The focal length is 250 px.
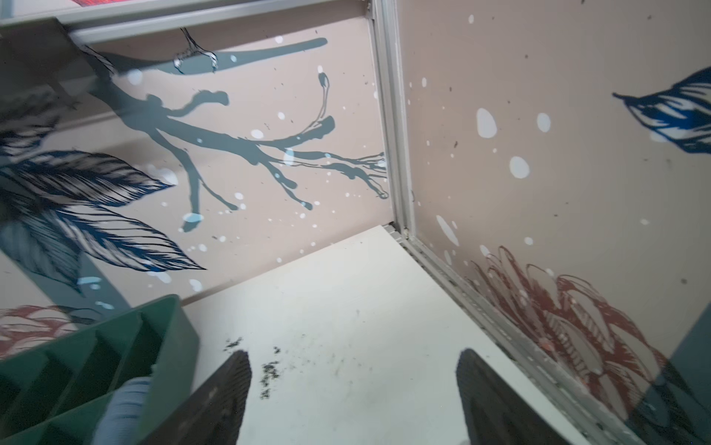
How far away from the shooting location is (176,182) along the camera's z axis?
0.424 metres

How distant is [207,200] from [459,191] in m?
0.434

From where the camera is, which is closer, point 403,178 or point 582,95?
point 582,95

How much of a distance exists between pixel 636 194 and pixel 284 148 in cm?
45.1

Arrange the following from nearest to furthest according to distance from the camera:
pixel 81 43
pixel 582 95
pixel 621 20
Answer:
pixel 621 20 → pixel 582 95 → pixel 81 43

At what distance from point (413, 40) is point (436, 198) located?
236 mm

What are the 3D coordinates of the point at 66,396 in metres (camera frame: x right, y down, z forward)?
(-0.338, 0.195, 0.291)

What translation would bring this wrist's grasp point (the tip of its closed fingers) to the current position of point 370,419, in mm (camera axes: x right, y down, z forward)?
(20, 158, 182)

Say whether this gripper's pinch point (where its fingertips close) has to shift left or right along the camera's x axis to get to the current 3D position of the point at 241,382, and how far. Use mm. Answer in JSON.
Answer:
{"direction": "left", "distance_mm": 38}

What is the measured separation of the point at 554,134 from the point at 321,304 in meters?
0.372

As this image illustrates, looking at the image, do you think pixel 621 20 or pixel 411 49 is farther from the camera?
pixel 411 49

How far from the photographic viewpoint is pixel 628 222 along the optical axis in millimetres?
198

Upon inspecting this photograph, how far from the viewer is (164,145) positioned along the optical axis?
0.398 m

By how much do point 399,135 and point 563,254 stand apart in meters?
0.318

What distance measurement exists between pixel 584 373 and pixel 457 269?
0.209m

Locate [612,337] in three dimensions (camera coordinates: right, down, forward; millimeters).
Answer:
(253, 108, 243)

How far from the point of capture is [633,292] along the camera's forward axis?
212 millimetres

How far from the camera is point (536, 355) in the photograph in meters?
0.339

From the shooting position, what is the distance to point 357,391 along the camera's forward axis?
302mm

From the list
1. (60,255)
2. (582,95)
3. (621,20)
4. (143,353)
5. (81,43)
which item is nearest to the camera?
(621,20)

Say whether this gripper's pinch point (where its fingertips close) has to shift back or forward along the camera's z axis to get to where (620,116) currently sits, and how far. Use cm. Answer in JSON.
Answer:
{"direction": "forward", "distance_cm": 8.6}

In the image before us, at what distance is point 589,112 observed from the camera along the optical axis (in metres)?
0.197

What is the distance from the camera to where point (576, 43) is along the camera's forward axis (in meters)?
0.190

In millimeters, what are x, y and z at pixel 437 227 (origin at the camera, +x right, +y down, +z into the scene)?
(161, 15, 485)

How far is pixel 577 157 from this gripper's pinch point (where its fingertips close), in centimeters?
25.0

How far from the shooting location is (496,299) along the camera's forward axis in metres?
0.395

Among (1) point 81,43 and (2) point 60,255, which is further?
(2) point 60,255
